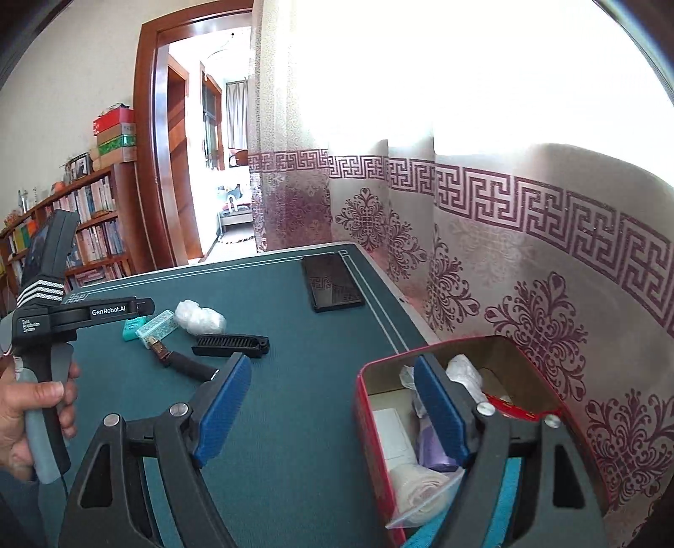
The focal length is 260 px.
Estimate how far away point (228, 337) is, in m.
0.309
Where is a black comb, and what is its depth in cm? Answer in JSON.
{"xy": [209, 345], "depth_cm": 29.6}
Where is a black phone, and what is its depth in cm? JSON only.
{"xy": [331, 284], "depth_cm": 42.0}
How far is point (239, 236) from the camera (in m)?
3.208
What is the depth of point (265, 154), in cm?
50.7
